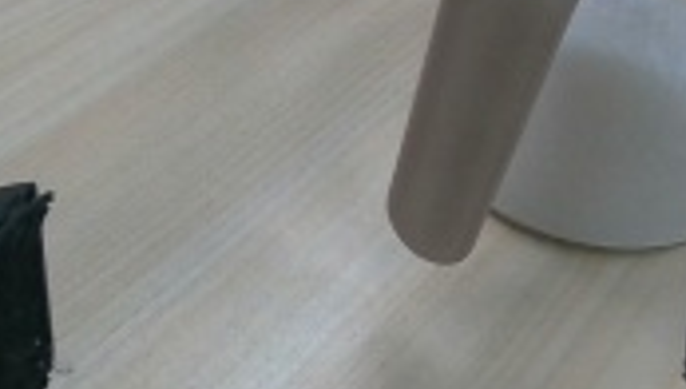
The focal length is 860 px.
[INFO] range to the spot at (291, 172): 0.191 meters
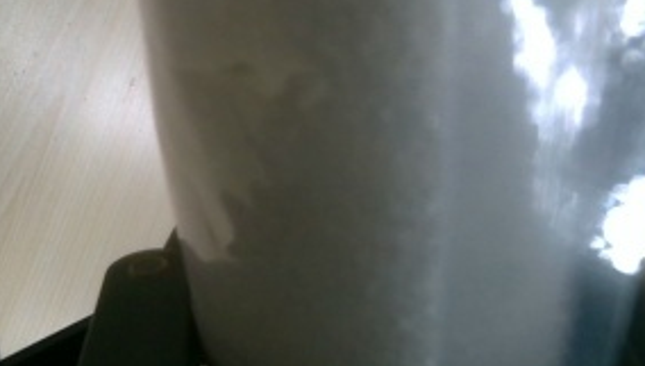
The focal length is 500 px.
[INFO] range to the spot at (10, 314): 0.280 meters
